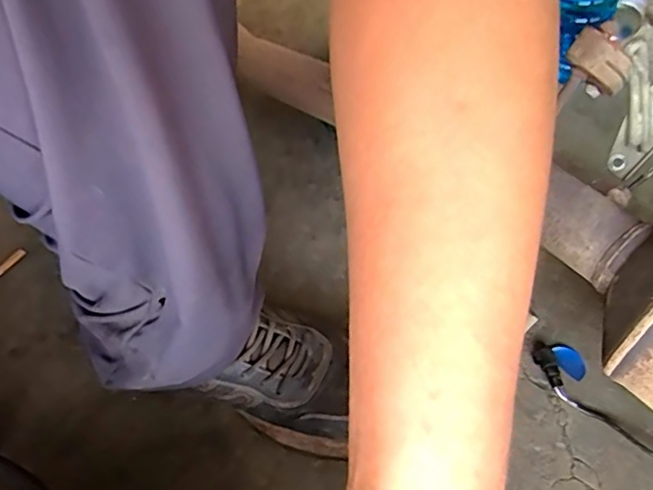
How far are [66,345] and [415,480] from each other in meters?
0.504

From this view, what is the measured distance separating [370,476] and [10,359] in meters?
0.509

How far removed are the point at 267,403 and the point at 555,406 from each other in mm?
242

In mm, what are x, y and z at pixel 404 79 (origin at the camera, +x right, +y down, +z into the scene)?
(26, -53, 185)

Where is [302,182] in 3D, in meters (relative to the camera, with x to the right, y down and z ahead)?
(-0.026, -0.073, 0.687)

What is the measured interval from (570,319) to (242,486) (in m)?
0.331

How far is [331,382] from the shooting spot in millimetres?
436

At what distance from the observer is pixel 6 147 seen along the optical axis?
224 millimetres

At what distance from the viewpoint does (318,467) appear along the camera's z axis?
451mm

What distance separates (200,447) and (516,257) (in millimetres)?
395

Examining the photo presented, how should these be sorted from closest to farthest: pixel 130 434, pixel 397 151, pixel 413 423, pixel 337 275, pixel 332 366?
pixel 413 423
pixel 397 151
pixel 332 366
pixel 130 434
pixel 337 275

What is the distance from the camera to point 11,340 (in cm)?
59.0

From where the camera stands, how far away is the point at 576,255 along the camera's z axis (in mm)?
402

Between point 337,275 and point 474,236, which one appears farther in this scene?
point 337,275

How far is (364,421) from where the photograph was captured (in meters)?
0.178

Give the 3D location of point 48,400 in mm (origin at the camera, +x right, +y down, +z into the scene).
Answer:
(-249, 142, 534)

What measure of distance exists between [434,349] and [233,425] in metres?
0.369

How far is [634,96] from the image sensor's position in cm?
49.8

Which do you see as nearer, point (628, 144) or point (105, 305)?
point (105, 305)

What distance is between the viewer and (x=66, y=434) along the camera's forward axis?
1.665ft

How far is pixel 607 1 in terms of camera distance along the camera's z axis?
668mm

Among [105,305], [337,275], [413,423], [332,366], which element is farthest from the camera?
[337,275]

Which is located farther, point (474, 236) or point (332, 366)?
point (332, 366)
